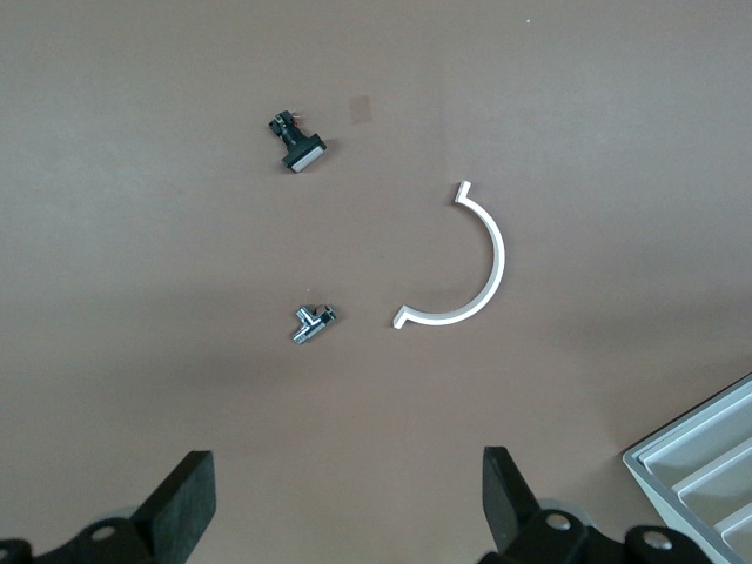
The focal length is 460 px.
[request] In this wrist-cam shot, is the white curved strip right of the fingers?
[reply] yep
[request] how far forward along the tool axis is the white curved strip relative to the finger tips
Answer in a sentence.
[reply] Measured along the approach axis, the fingertips are short of the white curved strip by 39.6 centimeters.
